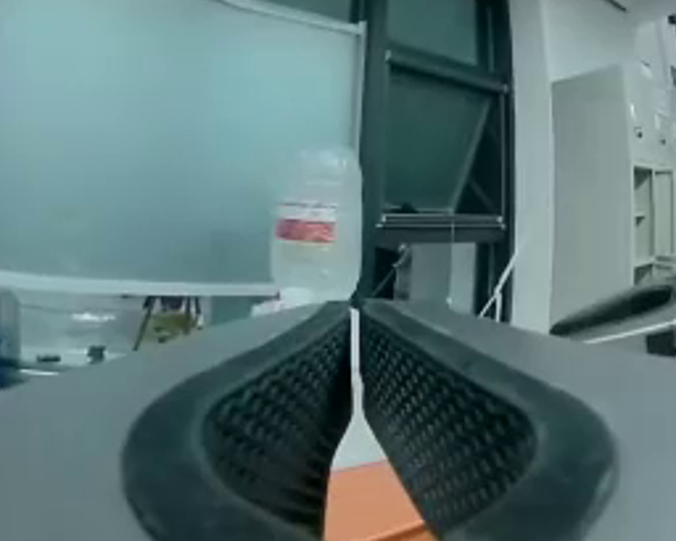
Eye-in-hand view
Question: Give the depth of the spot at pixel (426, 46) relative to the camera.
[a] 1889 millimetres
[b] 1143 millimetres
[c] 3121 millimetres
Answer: a

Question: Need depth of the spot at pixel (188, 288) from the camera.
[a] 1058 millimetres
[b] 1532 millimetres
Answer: b

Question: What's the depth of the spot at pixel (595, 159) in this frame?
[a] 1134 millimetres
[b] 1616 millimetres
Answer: b

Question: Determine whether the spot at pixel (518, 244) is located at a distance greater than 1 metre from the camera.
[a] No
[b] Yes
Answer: b

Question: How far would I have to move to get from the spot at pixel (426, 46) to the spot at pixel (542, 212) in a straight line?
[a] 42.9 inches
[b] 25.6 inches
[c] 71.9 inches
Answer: a

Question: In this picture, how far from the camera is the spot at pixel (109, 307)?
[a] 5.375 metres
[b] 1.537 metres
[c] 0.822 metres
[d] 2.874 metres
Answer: b

